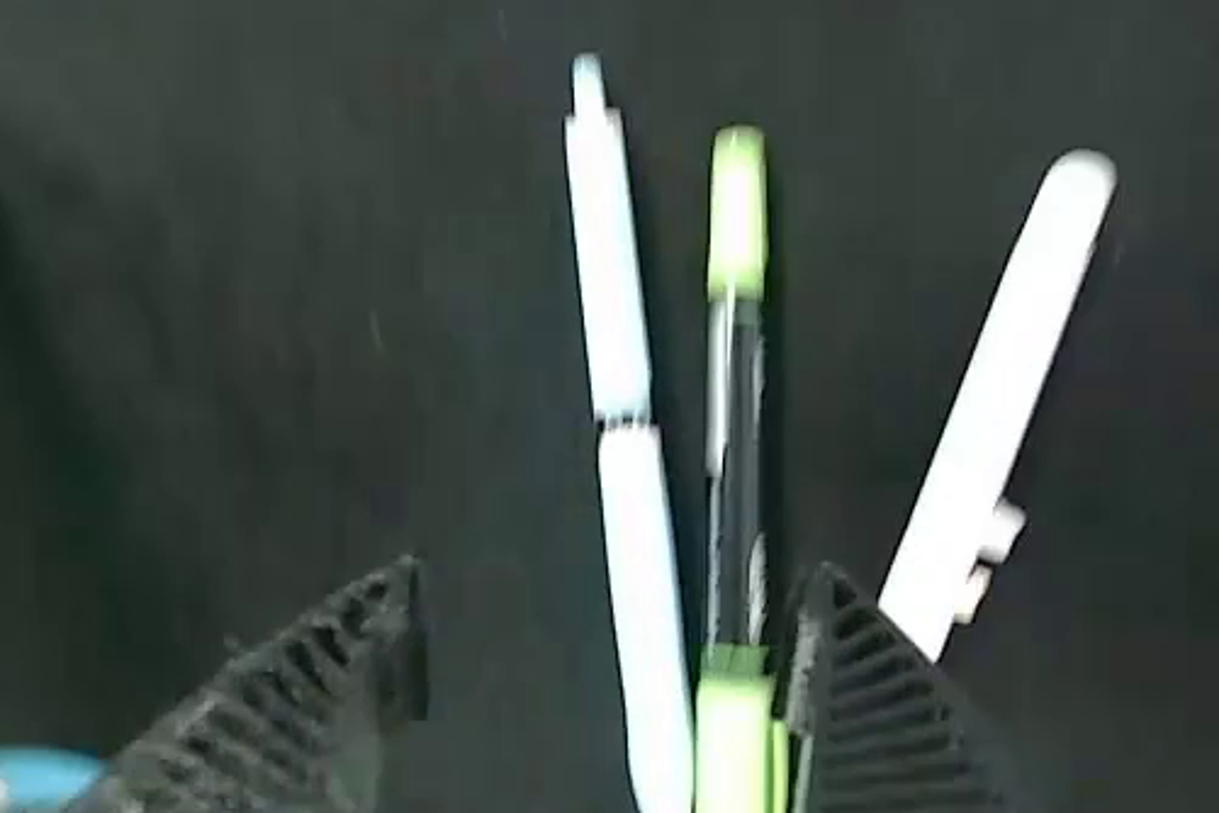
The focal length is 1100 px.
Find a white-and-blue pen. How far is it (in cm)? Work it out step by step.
Pixel: (619, 473)
Opposite edges: (596, 465), (664, 458)
Apparent span = √((664 − 596)² + (465 − 458)²) = 68 px
Physical span ≈ 1.2 cm
Distance = focal length × physical span / apparent span = 1100 × 1.2 / 68 = 19.4 cm
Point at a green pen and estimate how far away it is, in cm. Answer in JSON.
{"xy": [733, 522], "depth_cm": 19.5}
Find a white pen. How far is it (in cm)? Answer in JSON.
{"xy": [989, 388], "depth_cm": 19.1}
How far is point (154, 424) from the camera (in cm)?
21.2
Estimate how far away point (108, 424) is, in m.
0.21
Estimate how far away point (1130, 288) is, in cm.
19.5
